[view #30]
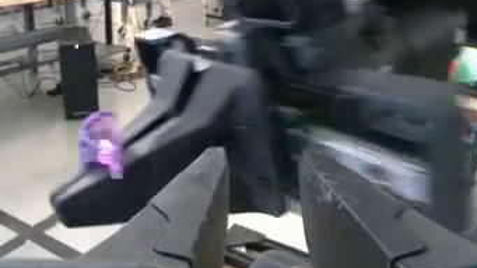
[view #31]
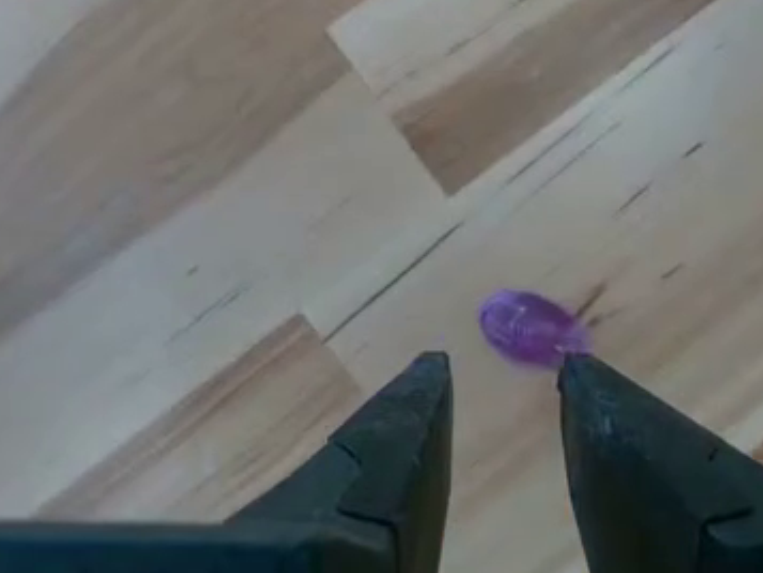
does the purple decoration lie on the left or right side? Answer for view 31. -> Right.
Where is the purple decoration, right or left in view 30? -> Left.
